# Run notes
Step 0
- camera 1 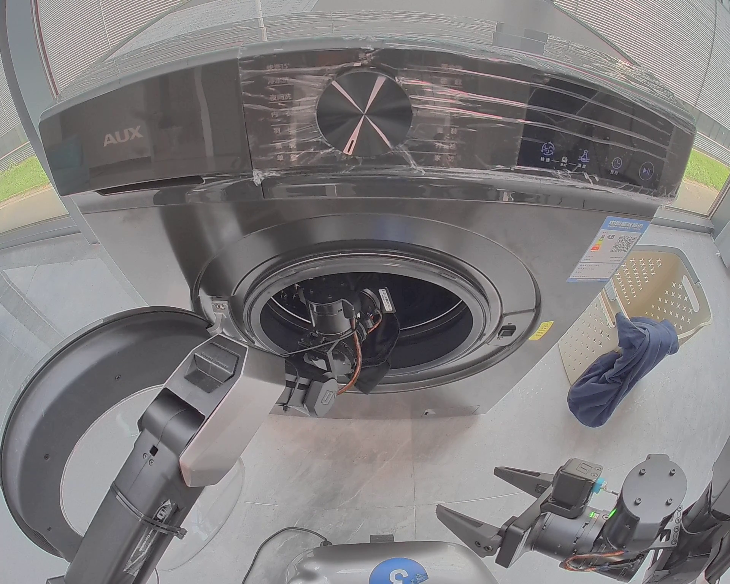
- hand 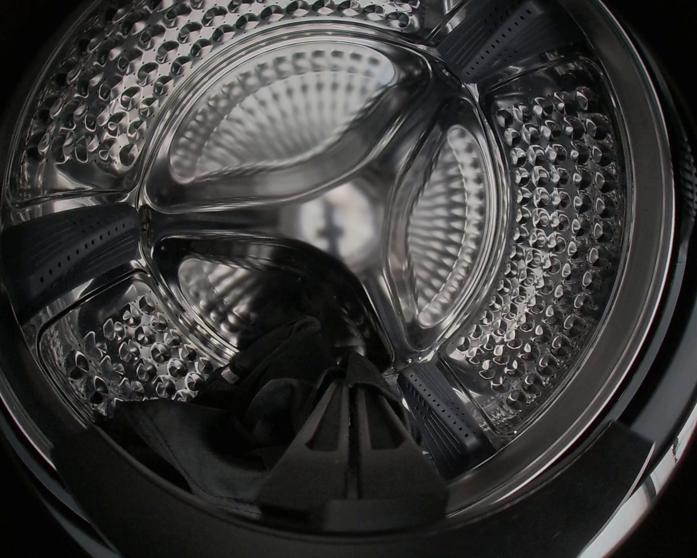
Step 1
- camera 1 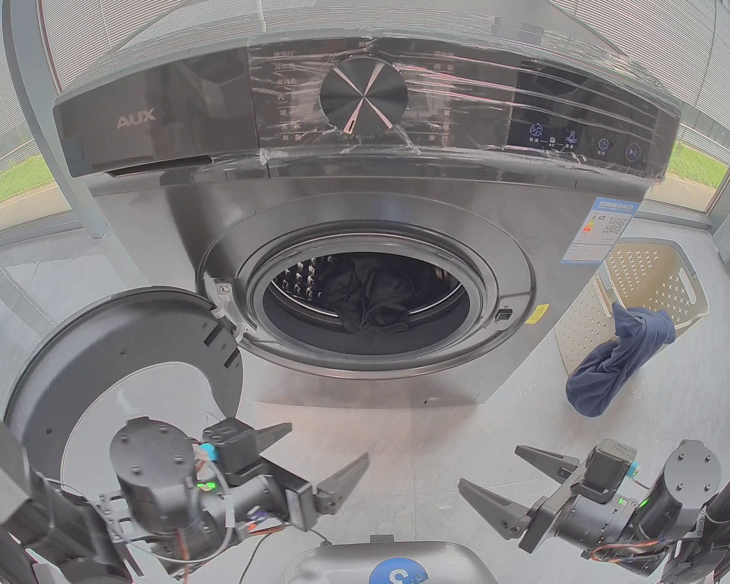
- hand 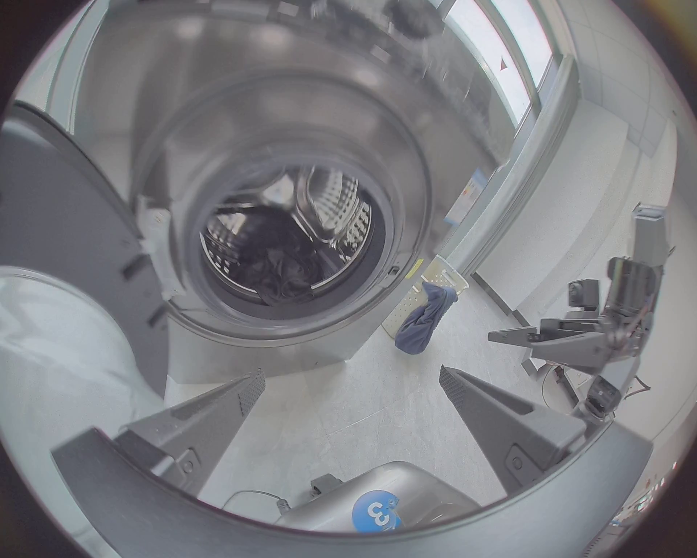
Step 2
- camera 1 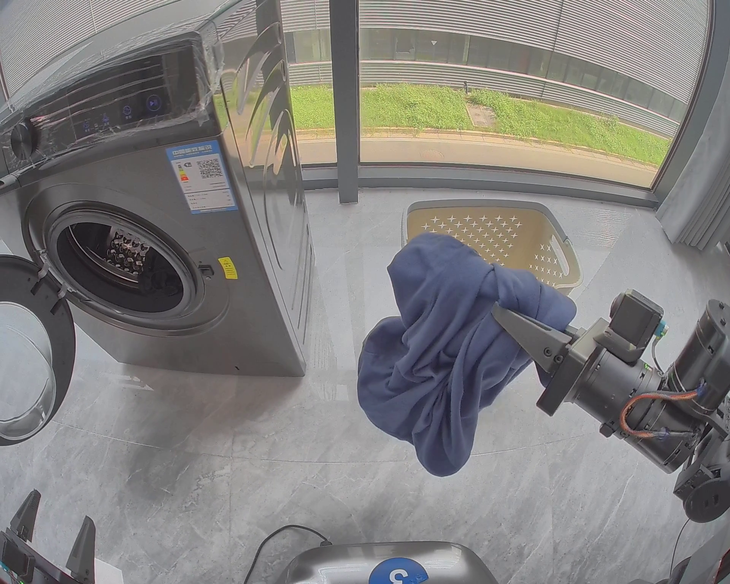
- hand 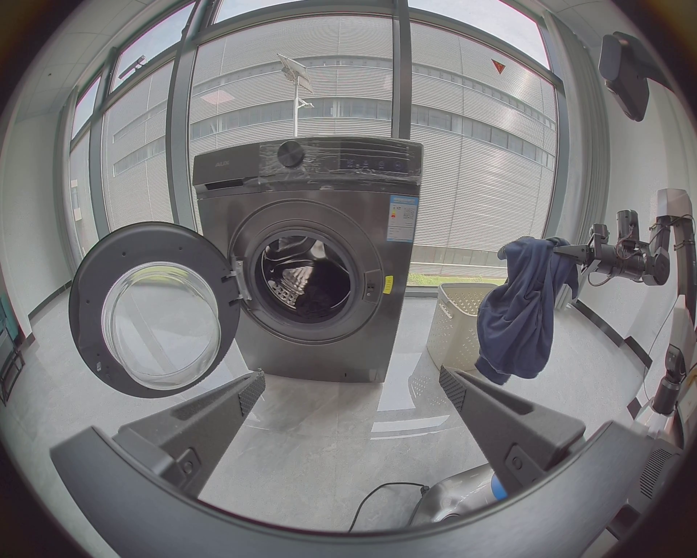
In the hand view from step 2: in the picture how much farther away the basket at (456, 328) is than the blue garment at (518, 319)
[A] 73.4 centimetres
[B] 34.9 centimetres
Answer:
B
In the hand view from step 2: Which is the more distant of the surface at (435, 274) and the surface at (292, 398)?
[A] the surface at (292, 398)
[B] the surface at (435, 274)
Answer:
B
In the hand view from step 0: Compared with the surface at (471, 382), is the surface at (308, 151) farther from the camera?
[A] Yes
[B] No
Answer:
B
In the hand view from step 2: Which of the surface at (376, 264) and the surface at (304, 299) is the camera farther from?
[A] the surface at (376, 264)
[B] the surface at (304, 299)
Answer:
B
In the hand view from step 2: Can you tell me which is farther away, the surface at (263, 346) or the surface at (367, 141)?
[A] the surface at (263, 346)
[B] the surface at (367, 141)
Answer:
A
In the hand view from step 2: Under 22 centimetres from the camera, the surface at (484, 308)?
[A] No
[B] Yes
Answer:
A
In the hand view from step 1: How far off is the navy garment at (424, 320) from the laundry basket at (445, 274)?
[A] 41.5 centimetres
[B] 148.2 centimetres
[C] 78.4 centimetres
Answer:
A
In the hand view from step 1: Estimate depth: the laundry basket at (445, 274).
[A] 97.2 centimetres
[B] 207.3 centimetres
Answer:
A
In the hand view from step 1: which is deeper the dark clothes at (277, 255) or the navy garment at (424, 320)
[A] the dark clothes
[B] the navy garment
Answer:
B
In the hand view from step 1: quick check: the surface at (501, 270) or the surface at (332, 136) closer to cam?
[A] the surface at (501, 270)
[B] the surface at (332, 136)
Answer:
B
